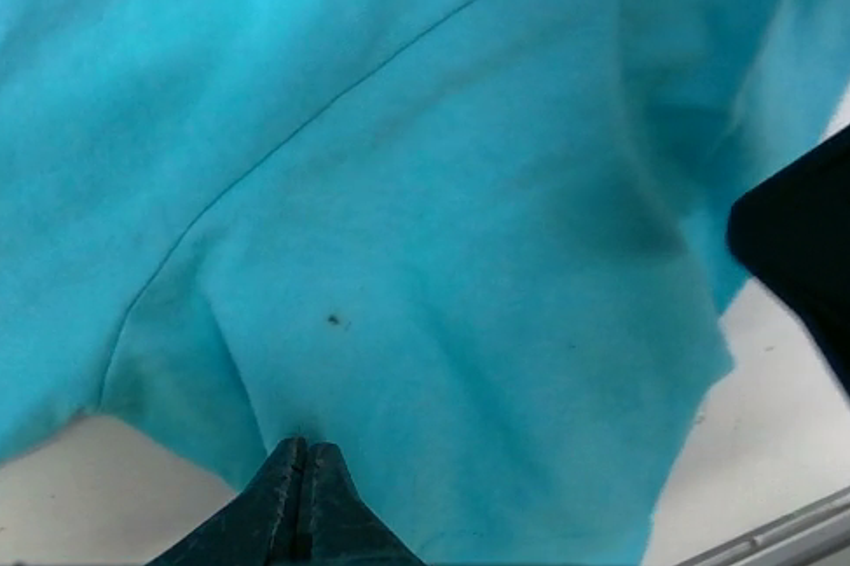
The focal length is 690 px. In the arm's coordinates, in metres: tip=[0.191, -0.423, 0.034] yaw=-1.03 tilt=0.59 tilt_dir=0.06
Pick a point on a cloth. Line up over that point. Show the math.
Cloth: at (384, 207)
Going straight down, the gripper lands at: (298, 438)
Gap right in the image ≈ 0.020 m
Gap up in the image ≈ 0.051 m
Image right, in the arm's axes = (cos(yaw), sin(yaw)) = (cos(-1.03), sin(-1.03)) = (0.515, -0.857)
Image up, in the arm's axes = (-sin(yaw), cos(yaw)) = (0.857, 0.515)
Move = gap right × image right + gap up × image up = 0.020 × (0.515, -0.857) + 0.051 × (0.857, 0.515) = (0.054, 0.009) m
Target = tip + move = (0.191, -0.423) + (0.054, 0.009) = (0.245, -0.414) m
Length of the move = √(0.054² + 0.009²) = 0.055 m
Lined up already (within 0.02 m)? 0.055 ≥ 0.02, so no
